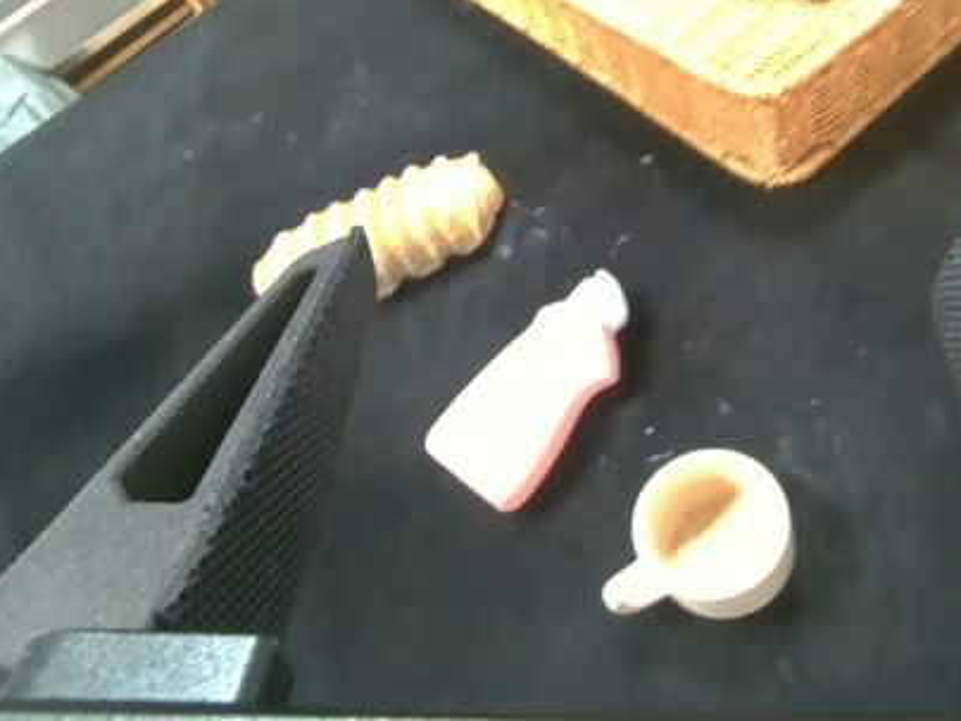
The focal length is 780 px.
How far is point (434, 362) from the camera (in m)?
0.41
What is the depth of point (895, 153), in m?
0.39
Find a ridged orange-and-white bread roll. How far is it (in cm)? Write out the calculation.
Position in the image: (424, 212)
Opposite edges: (357, 197), (399, 282)
Apparent size = sqrt((399 - 357)**2 + (282 - 197)**2) = 95 px
Actual size ~ 5.4 cm
Depth = focal length * actual size / apparent size = 780 * 5.4 / 95 = 44.3 cm
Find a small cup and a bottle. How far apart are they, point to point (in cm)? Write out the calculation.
Small cup: pixel (710, 508), depth ~ 31.1 cm
Bottle: pixel (498, 436), depth ~ 33.7 cm
Difference in the image plane ~ 9.2 cm
Depth difference = 33.7 - 31.1 = 2.6 cm
Total distance = sqrt(difference in the image plane**2 + depth difference**2) = sqrt(9.2**2 + 2.6**2) = 9.6 cm
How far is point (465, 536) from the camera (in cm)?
34.6
